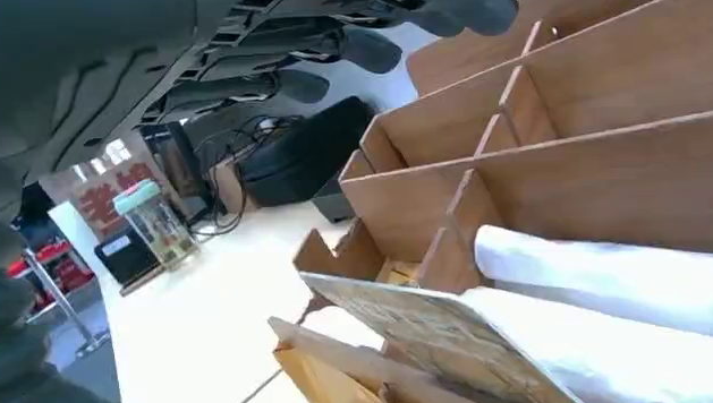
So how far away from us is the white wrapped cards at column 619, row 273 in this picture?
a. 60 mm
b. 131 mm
b
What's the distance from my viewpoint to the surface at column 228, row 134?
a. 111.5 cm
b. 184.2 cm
a
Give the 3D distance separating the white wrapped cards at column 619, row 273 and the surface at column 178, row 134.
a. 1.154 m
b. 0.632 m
a
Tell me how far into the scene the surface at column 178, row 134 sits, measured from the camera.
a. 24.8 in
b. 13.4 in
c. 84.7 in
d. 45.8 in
d
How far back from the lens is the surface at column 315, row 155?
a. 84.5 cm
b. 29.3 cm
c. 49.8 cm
a
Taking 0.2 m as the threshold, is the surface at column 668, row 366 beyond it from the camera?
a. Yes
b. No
b
